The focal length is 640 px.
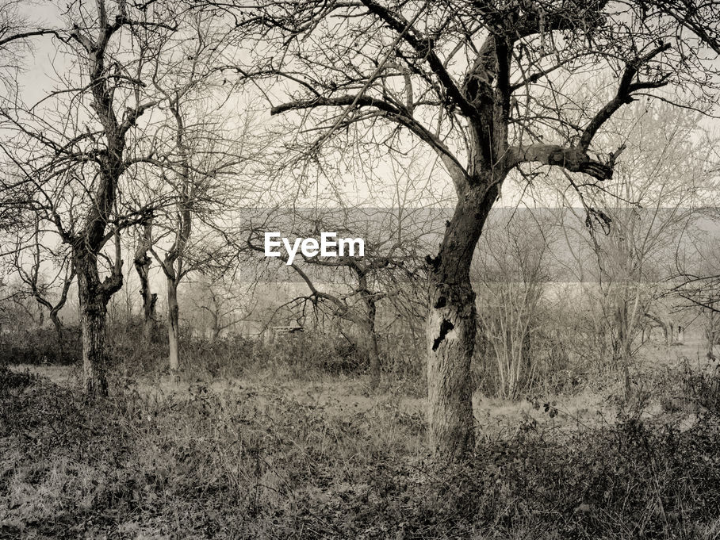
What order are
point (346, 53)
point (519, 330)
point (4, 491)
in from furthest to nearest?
1. point (519, 330)
2. point (4, 491)
3. point (346, 53)

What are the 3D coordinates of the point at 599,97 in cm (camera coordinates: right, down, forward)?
(518, -373, 1350)

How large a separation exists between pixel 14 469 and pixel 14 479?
0.45 metres

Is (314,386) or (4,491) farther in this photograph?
(314,386)

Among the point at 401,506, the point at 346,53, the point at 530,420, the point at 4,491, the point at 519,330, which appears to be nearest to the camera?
the point at 346,53

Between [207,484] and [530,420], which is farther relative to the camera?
[530,420]

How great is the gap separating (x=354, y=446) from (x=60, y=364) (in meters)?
13.5

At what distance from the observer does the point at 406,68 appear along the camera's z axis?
239 inches

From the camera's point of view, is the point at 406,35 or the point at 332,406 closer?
the point at 406,35

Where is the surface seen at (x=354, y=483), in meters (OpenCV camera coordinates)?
(-0.06, 2.25, 6.88)

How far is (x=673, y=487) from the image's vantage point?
17.1ft

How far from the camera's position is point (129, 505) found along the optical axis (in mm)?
6599

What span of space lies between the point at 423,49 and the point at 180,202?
4907 mm

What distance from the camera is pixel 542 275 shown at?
49.9ft

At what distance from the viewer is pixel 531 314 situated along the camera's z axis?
1514 cm

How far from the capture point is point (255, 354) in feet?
61.9

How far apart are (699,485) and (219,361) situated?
47.8 ft

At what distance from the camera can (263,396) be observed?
11.1 m

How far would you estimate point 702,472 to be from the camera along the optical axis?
17.9 feet

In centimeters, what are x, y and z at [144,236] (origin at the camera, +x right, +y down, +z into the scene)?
(-381, -60, 1156)

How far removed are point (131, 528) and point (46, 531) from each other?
0.75m

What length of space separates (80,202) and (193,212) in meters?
1.52

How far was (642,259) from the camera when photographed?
45.1 ft
